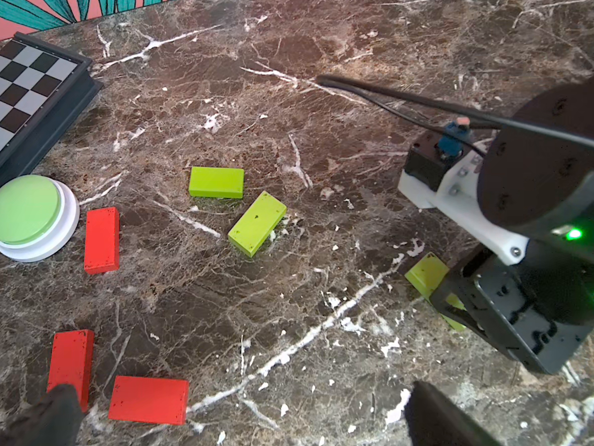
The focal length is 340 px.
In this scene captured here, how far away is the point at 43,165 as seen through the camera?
352mm

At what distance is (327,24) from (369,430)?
18.50 inches

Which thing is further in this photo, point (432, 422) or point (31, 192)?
point (31, 192)

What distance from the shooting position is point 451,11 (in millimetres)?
525

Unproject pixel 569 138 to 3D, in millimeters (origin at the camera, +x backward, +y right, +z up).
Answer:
(-126, 87, 26)

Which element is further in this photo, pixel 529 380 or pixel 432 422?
pixel 529 380

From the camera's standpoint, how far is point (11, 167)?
32.5 centimetres

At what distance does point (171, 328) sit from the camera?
0.988ft

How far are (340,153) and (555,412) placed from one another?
0.28 metres

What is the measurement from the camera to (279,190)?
1.222ft

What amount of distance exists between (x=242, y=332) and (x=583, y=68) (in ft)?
1.74

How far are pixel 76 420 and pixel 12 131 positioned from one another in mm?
373

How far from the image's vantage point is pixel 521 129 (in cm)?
13.8

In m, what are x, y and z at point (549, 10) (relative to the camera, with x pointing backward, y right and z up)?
(-0.540, 0.355, 0.286)

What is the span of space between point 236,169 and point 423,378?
0.26 metres

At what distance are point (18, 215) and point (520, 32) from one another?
66.2 centimetres

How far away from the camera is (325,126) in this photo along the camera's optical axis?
1.364 ft

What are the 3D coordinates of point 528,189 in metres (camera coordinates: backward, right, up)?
(-0.148, 0.088, 0.012)

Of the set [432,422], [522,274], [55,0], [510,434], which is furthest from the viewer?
[55,0]

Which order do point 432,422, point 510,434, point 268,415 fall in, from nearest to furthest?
1. point 432,422
2. point 268,415
3. point 510,434

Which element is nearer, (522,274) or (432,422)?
(432,422)

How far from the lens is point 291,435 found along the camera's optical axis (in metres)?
0.28

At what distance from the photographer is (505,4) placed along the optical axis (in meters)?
0.54
